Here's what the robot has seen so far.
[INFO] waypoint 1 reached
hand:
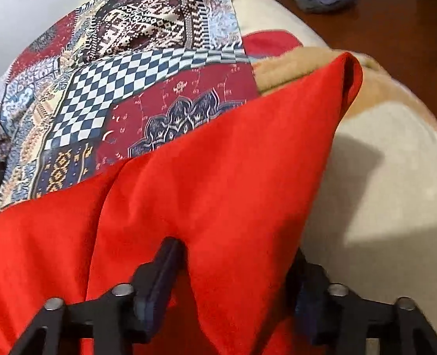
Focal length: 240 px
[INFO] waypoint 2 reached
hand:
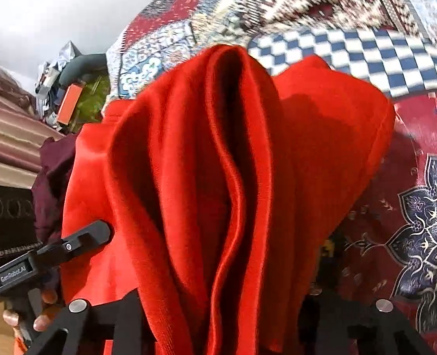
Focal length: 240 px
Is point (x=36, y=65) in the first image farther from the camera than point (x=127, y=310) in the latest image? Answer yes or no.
Yes.
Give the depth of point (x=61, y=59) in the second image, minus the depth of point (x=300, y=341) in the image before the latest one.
52.2 in.
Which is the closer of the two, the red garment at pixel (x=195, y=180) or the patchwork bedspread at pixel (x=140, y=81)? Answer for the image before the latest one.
The red garment.
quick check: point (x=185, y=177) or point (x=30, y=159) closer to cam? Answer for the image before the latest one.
Point (x=185, y=177).
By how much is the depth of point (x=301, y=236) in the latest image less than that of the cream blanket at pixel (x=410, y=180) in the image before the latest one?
1.3 in.
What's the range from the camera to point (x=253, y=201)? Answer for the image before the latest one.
3.7 in.
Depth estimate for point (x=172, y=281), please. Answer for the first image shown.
3.6 in.
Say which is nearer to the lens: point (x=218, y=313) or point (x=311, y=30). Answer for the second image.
Point (x=218, y=313).
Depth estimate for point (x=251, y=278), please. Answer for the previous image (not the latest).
3.4 in.
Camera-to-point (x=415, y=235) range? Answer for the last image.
3.8 in.
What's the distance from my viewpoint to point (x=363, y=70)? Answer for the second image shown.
5.8 in.
